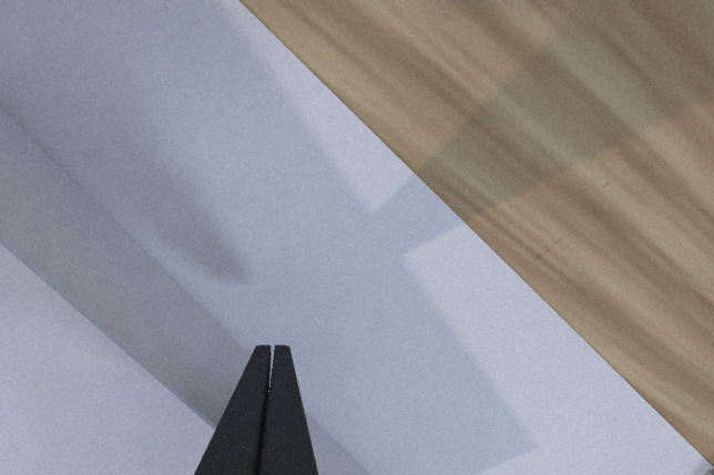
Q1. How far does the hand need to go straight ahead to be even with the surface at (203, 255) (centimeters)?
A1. 1.6 centimeters

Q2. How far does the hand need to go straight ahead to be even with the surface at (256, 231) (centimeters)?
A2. 1.6 centimeters

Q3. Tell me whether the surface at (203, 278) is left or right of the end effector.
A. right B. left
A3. B.

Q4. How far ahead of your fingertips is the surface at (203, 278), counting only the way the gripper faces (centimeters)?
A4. 1.6 centimeters

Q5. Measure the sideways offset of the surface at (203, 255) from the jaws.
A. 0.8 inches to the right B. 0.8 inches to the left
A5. B.

